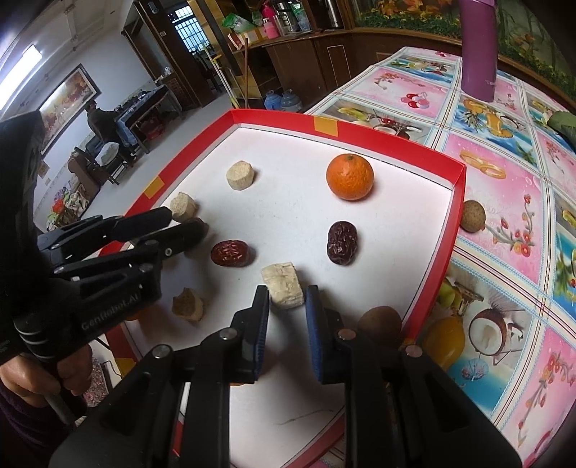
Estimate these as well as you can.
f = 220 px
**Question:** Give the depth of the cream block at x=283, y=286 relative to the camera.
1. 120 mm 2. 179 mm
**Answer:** 1

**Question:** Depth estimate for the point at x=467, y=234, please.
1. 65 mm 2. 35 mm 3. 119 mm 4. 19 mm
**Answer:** 3

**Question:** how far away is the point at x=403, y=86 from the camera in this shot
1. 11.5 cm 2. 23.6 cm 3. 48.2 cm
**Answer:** 2

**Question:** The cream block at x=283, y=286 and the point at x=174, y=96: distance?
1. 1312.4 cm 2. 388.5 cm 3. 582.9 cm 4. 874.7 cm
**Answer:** 2

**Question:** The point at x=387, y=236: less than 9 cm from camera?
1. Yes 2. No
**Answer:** 2

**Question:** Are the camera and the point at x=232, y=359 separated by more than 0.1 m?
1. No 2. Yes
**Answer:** 1

